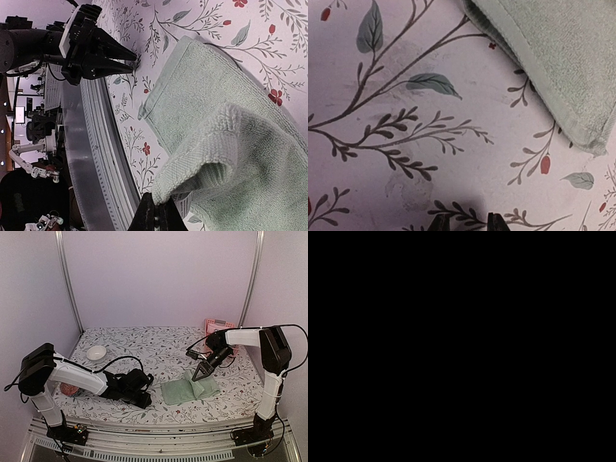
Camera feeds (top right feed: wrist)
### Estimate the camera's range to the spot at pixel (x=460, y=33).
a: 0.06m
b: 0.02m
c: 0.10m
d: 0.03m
c

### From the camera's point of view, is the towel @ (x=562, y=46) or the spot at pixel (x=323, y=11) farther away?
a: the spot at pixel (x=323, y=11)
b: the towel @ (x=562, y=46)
b

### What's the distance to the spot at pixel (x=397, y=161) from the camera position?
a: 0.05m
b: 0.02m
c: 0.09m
c

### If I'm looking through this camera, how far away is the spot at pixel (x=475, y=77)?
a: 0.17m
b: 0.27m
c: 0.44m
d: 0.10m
d

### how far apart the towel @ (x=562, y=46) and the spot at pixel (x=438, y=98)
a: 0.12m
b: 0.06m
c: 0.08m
c

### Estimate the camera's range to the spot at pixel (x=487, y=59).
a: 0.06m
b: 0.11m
b

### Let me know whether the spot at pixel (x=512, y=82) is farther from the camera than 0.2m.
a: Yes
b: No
b

